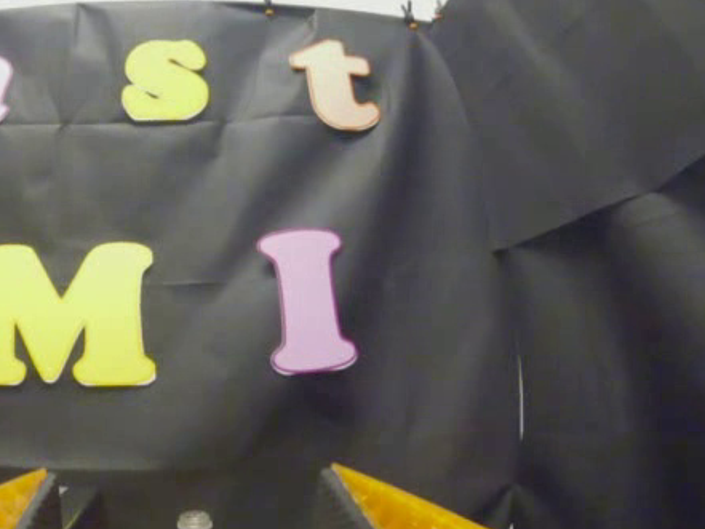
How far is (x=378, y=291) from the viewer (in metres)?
0.972

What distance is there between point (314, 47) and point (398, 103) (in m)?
0.241

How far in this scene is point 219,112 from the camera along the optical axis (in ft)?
3.227

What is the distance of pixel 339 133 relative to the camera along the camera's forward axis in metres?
1.036

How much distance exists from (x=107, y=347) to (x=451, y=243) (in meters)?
0.690

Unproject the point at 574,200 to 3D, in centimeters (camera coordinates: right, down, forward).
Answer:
(39.6, -12.1, 82.7)

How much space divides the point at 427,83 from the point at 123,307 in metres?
0.875

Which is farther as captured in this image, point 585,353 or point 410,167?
point 410,167

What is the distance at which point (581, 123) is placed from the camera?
79.1cm

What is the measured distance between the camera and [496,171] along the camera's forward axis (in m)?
1.027

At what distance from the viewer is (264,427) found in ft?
2.764

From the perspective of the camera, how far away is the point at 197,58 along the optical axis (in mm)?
999

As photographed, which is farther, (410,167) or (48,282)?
(410,167)

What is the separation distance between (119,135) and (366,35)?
0.662 meters

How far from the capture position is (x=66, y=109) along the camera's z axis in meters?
0.887

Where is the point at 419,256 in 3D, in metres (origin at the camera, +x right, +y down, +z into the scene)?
(0.135, -0.018, 1.013)

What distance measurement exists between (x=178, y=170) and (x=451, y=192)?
1.823 ft

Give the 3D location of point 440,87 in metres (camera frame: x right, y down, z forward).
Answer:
(0.233, -0.462, 1.142)

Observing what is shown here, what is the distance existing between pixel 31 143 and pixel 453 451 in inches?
41.84

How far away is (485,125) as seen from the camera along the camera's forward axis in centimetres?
105.4

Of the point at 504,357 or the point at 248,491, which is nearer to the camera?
the point at 248,491
